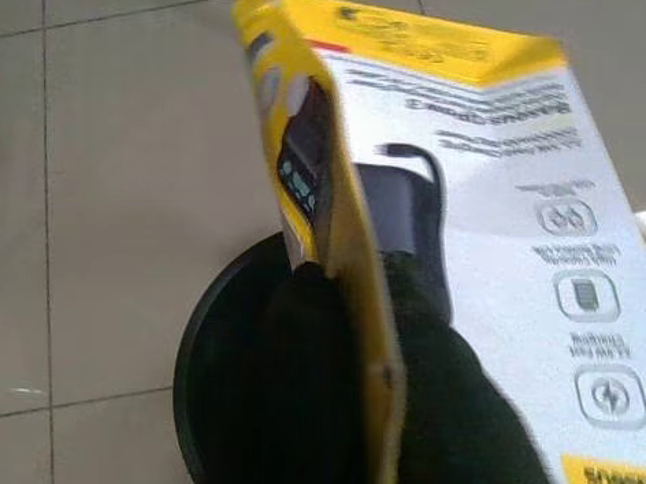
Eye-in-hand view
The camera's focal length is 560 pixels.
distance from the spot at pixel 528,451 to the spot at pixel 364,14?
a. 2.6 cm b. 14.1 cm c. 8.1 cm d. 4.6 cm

b

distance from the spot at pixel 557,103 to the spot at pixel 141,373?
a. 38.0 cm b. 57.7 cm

b

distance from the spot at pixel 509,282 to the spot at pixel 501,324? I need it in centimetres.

1.1 cm

